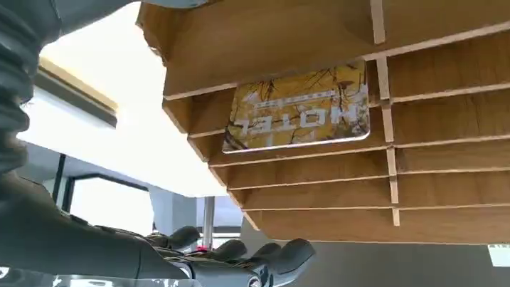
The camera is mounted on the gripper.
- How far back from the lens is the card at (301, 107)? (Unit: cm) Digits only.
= 11.3
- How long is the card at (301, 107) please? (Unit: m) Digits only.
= 0.052
